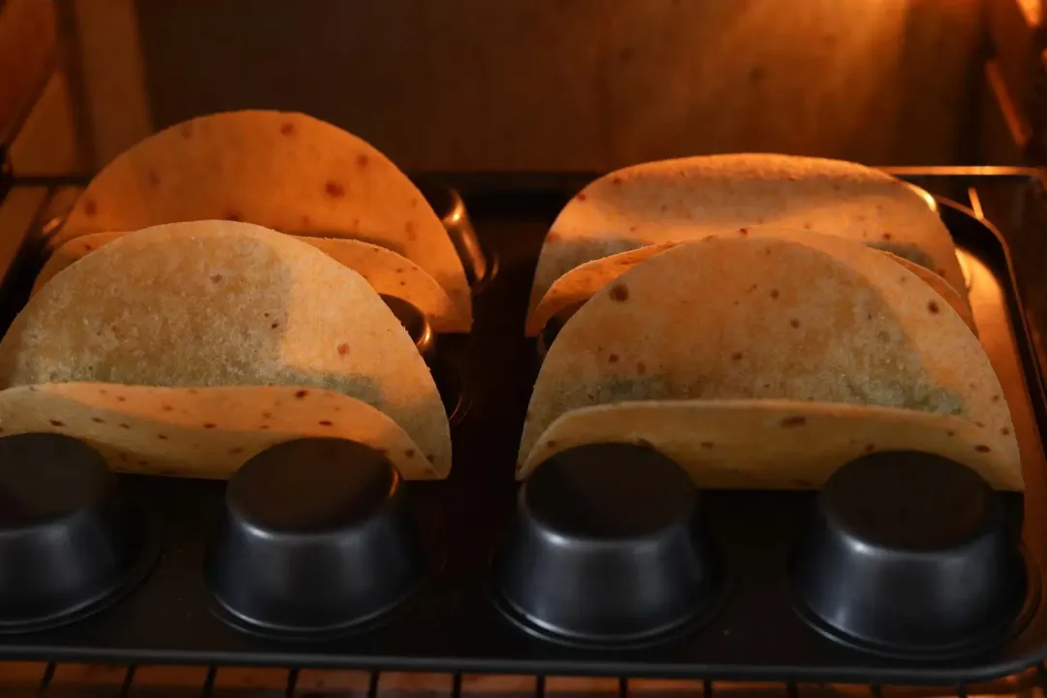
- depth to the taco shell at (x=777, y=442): 0.56m.
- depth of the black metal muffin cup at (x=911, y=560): 0.51m.
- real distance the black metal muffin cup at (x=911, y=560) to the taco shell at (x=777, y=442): 0.06m.
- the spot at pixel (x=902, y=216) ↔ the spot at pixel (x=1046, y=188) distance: 0.08m.
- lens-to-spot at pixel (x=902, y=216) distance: 0.64m.
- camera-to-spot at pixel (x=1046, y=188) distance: 0.69m.
